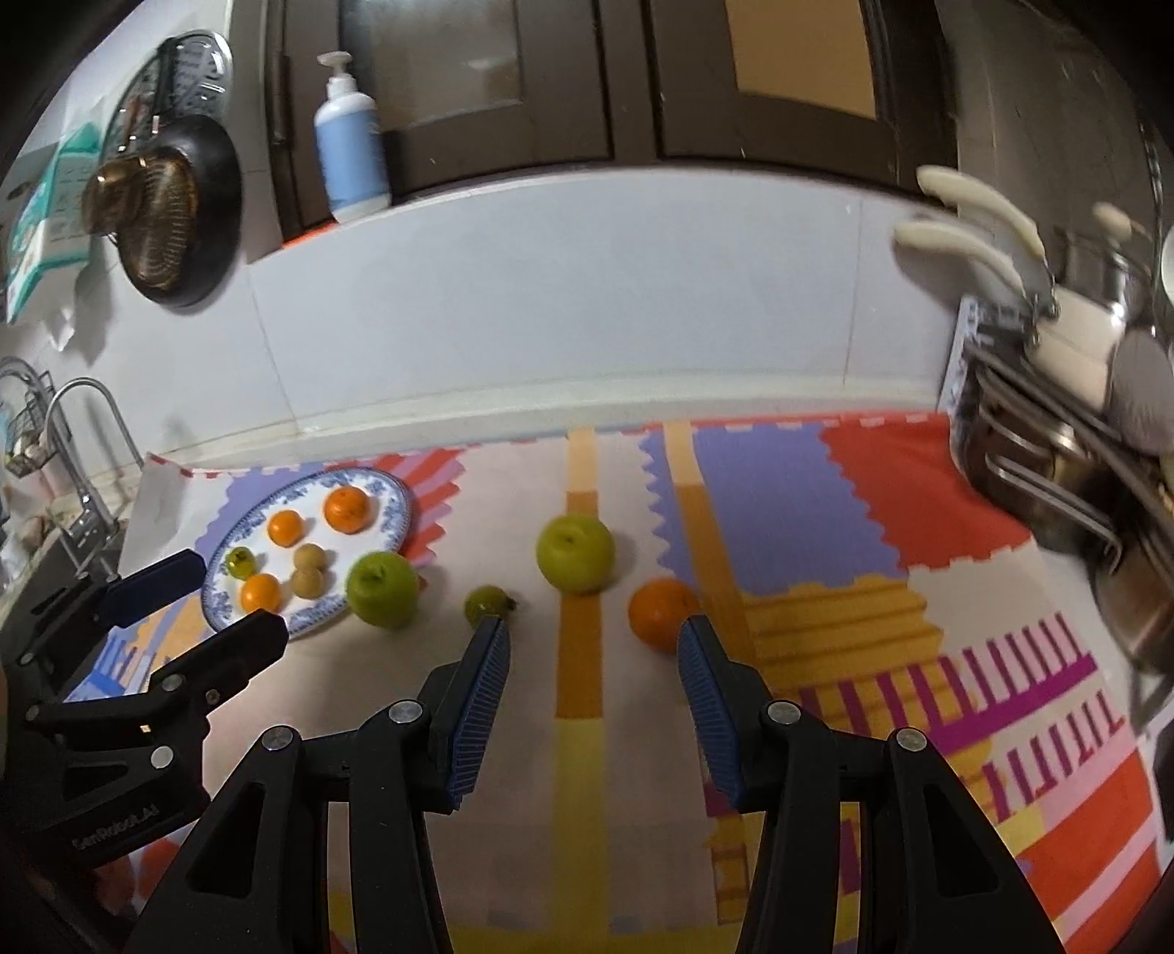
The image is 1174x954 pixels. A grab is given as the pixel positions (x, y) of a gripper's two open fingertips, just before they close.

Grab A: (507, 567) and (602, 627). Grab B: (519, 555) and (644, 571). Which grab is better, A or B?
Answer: B

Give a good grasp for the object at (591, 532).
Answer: [[528, 602], [621, 539]]

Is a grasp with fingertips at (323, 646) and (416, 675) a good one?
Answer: No

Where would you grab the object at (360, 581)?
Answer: [[347, 631], [434, 578]]

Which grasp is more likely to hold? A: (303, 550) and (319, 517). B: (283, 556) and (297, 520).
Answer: B

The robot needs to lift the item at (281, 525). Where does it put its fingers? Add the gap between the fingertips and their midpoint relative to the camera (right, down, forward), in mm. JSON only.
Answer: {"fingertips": [[288, 553], [304, 520]], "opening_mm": 45, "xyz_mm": [-267, 28, 341]}

